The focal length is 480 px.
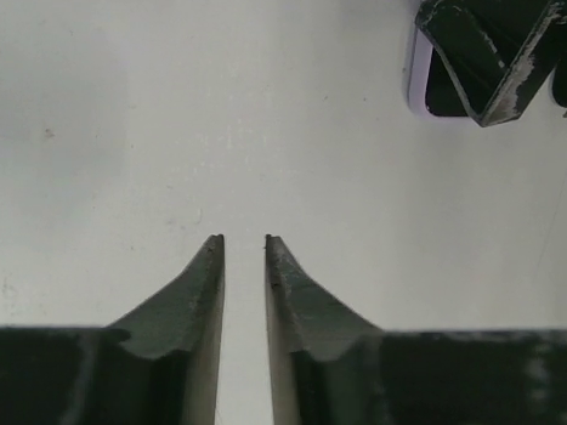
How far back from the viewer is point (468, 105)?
0.656ft

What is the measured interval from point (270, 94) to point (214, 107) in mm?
29

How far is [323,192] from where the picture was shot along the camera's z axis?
0.258m

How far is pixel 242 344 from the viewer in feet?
0.876

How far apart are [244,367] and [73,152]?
0.499 feet

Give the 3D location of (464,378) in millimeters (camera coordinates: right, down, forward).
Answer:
(12, 11, 34)

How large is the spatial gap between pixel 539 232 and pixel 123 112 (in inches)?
11.77

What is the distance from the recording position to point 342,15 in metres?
0.229

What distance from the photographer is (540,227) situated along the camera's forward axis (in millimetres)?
349

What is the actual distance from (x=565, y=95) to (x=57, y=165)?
0.300 meters

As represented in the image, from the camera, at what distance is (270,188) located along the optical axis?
24.3cm

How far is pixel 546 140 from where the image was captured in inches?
12.68

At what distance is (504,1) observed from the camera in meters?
0.188

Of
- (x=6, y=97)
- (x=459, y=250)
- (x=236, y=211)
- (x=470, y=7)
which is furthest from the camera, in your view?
(x=459, y=250)

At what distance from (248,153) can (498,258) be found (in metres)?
0.207

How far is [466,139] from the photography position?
29.1 cm

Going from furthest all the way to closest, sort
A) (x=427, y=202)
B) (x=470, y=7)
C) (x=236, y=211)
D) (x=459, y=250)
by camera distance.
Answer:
(x=459, y=250), (x=427, y=202), (x=236, y=211), (x=470, y=7)

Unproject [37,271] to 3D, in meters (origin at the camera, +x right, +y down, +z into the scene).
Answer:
(-0.110, 0.026, 0.205)

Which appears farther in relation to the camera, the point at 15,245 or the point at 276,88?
the point at 276,88

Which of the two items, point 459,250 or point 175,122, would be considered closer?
point 175,122

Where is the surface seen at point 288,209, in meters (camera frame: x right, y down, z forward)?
(0.002, -0.002, 0.252)

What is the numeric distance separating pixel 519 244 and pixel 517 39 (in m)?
0.197

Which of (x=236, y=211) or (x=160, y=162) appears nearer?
(x=160, y=162)
